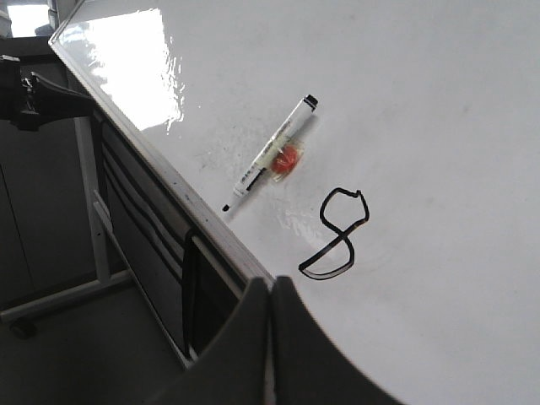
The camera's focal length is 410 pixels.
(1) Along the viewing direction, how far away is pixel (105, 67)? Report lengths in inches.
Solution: 27 inches or so.
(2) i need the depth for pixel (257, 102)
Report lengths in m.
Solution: It's about 0.46 meters away.
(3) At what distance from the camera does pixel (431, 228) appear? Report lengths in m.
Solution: I'd estimate 0.30 meters.
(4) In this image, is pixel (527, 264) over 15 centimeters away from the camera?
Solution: yes
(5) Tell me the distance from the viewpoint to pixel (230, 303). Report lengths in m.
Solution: Looks like 0.55 meters.
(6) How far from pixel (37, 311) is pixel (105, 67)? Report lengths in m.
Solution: Around 0.88 meters.
